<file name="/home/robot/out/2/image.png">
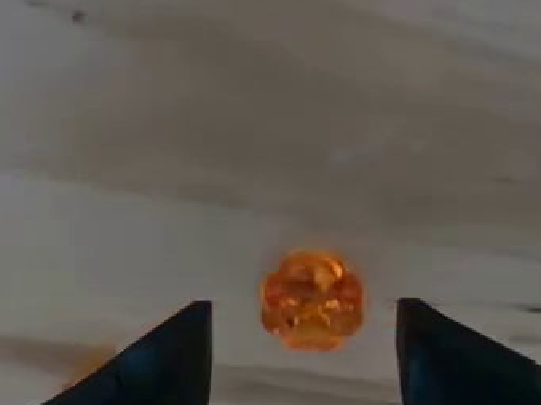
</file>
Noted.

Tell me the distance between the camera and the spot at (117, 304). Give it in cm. Roughly 12.3 cm.
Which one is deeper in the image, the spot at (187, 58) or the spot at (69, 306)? The spot at (69, 306) lies farther out.
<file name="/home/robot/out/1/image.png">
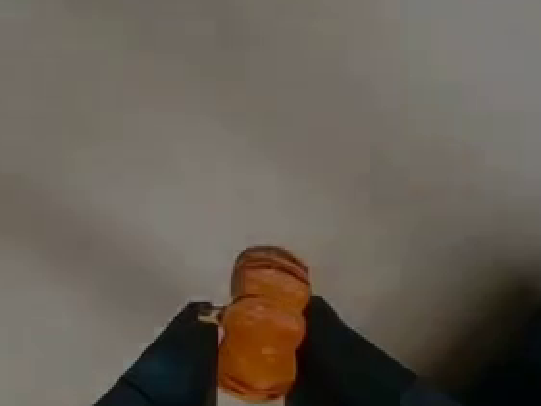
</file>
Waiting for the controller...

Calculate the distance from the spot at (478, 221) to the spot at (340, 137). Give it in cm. Estimated: 5.4 cm.
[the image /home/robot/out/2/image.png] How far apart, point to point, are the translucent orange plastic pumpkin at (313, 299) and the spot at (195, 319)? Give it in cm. The distance is about 3.1 cm.
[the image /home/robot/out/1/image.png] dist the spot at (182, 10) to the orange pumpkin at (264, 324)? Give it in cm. Around 9.2 cm, point to point.
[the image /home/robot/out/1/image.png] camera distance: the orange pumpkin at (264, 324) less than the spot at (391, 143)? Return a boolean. True
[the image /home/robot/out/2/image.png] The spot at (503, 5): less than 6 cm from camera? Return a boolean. False
